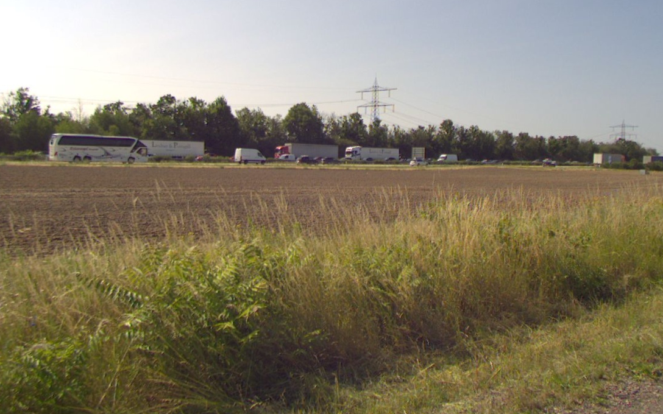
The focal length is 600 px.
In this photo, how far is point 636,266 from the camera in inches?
363

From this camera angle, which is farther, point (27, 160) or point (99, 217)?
point (27, 160)

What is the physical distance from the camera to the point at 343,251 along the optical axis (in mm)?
6949

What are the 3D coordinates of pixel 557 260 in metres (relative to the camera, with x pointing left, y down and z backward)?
(-2.75, 0.62, -7.55)

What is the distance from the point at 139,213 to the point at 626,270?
1116 cm

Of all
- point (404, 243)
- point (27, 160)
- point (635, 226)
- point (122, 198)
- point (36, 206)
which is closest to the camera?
point (404, 243)

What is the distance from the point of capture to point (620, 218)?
9931 mm

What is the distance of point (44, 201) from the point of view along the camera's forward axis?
718 inches

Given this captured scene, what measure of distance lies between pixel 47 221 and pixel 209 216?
391 centimetres

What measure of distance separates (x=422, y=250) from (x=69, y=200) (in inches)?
591

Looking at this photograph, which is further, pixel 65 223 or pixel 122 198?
pixel 122 198

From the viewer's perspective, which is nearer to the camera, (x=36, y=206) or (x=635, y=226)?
(x=635, y=226)

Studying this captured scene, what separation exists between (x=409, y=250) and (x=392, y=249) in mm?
192

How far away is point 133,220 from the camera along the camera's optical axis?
13.6 m

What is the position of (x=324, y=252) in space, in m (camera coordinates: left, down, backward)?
(0.09, 0.50, -7.08)

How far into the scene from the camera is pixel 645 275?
28.6ft

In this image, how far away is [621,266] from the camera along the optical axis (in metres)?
9.01

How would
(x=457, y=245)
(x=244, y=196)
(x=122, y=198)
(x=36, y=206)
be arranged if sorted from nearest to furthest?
(x=457, y=245)
(x=36, y=206)
(x=122, y=198)
(x=244, y=196)

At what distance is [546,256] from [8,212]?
12453 millimetres

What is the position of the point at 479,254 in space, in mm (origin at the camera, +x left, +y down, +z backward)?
(-1800, 542, -7494)

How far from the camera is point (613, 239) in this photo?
885 centimetres

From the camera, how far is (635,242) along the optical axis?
389 inches

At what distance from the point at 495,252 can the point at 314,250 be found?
201 centimetres
